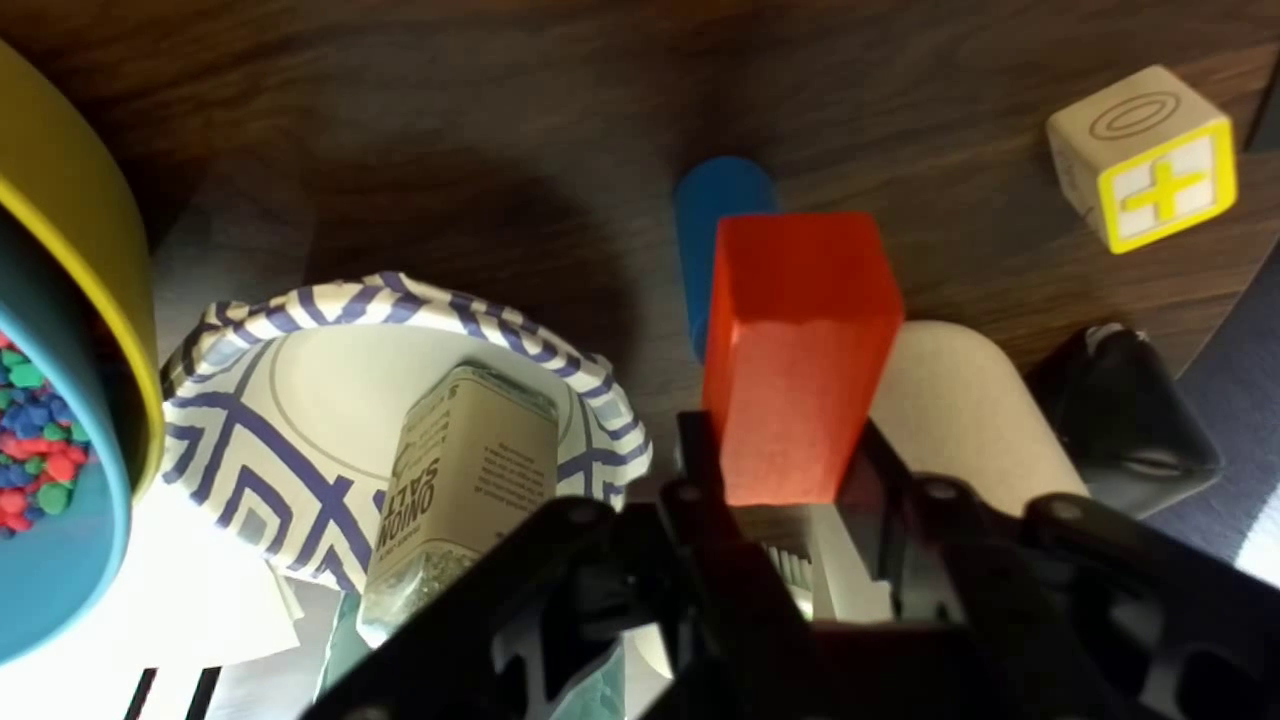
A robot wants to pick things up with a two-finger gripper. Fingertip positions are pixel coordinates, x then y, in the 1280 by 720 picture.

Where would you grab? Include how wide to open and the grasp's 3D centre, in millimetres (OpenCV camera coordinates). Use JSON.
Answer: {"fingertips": [[1017, 190], [1232, 96]], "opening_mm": 51, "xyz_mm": [123, -57, 189]}

